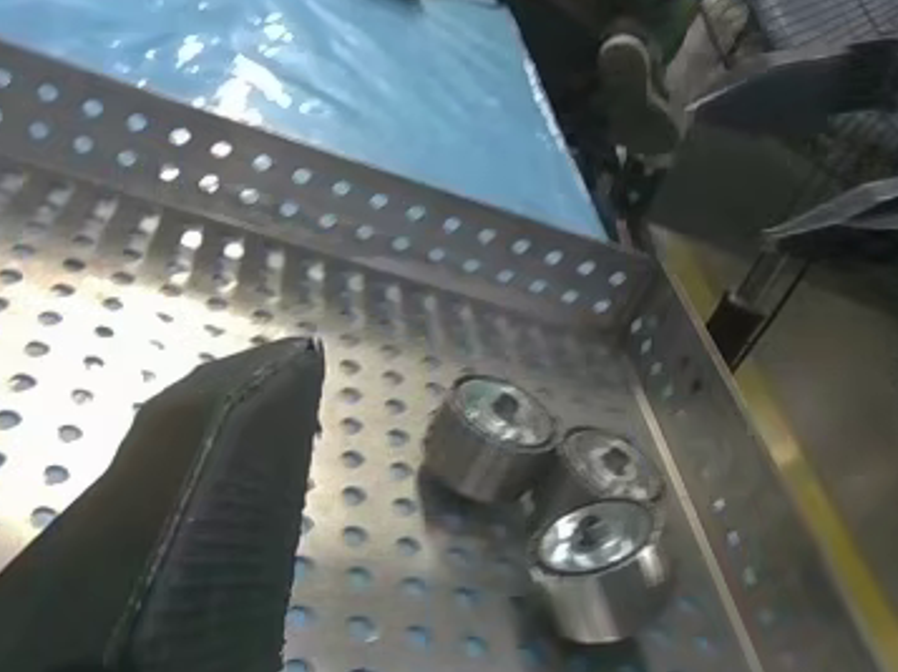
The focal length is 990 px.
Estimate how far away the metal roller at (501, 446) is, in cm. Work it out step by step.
Real size ≈ 3.6 cm
Edge pixels: (436, 414), (544, 468)
Size in pixels = √((544 - 436)² + (468 - 414)²) = 121 px
Distance from the camera = focal length · real size / size in pixels = 990 · 3.6 / 121 = 29.5 cm
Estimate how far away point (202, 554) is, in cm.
7.0
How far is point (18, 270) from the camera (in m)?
0.293
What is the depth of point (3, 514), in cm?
22.0
